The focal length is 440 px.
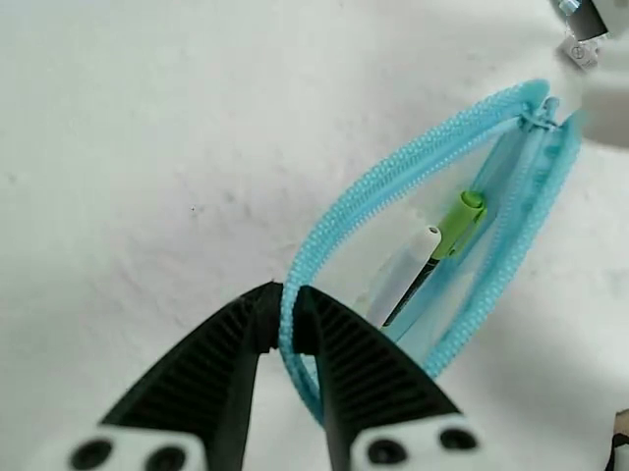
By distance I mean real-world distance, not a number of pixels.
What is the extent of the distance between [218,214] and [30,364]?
167mm

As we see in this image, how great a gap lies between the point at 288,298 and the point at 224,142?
221 mm

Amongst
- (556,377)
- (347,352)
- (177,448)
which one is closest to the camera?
(177,448)

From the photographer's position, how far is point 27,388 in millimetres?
309

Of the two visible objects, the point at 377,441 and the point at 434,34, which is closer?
the point at 377,441

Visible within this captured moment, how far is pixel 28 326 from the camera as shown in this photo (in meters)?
0.315

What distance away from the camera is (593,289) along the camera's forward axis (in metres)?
0.295

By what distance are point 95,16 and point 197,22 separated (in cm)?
8.1

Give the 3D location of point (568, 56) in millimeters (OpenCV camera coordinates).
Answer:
(182, -127, 319)

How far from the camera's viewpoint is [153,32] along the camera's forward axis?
1.121 feet

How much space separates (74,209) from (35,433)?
0.157m

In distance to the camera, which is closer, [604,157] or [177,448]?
[177,448]

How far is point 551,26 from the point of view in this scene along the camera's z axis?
0.323 meters

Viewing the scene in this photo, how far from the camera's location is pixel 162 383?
90 mm

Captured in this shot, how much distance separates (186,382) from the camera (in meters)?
0.091

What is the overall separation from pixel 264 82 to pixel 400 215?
0.140 metres

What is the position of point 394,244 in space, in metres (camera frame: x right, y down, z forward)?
(0.055, 0.008, 0.307)

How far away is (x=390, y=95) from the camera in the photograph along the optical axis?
12.72 inches

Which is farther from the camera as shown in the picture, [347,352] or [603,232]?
[603,232]

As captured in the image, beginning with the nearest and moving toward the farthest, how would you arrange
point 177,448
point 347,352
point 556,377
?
point 177,448
point 347,352
point 556,377

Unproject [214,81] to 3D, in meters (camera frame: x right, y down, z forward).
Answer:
(-0.075, -0.114, 0.333)

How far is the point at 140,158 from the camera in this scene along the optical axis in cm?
32.8

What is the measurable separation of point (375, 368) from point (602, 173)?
287mm
